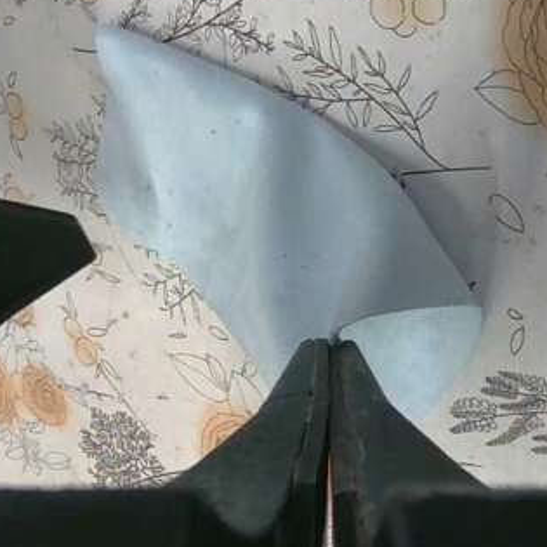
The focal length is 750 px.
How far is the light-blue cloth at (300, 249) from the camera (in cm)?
21.5
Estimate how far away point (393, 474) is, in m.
0.081
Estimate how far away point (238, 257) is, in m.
0.207
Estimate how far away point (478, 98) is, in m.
0.168
